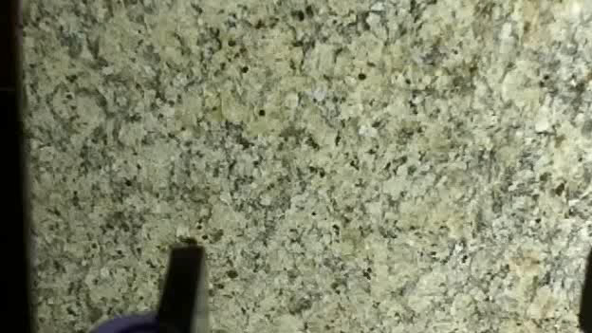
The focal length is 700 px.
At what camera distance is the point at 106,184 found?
0.520 meters

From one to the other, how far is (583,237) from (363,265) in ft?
0.549

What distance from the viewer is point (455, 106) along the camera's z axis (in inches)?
19.60

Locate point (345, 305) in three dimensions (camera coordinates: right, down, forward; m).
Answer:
(0.040, 0.113, 0.559)

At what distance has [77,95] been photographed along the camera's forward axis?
1.624 feet

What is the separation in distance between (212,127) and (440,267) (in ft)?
0.681

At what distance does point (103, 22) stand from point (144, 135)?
8.4 centimetres

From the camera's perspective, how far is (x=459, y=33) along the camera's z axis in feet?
1.572

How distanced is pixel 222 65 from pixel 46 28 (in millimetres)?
124

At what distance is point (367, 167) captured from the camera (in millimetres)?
514

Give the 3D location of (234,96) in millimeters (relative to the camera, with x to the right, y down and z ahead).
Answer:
(-44, -49, 495)

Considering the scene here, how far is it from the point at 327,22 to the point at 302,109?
0.207 ft

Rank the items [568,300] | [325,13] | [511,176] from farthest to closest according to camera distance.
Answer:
[568,300], [511,176], [325,13]

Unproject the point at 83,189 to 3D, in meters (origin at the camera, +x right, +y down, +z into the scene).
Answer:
(-0.161, 0.017, 0.522)

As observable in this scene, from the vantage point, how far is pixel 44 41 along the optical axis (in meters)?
0.481

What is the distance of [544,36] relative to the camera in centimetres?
48.0

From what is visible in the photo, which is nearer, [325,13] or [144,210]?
[325,13]

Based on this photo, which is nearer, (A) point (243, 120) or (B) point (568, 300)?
(A) point (243, 120)

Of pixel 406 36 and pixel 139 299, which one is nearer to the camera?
pixel 406 36

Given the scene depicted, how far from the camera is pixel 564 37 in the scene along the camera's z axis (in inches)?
18.91

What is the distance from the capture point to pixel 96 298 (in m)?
0.558

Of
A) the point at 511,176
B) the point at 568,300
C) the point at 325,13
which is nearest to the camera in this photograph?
the point at 325,13

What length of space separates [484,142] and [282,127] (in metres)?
0.146
